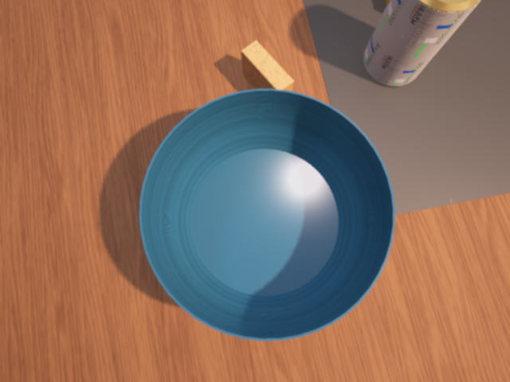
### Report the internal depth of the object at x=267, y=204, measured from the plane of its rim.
around 8.2 cm

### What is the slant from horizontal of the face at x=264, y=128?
around 67°

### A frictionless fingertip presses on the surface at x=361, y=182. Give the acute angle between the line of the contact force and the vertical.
around 75°

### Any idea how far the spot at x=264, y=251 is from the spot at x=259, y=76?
around 17.9 cm

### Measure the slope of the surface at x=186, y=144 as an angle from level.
around 80°

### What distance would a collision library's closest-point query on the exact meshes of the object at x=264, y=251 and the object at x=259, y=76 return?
around 2.4 cm

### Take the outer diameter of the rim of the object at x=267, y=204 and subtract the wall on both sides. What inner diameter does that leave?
around 19.7 cm

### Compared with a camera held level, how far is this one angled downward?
around 77°

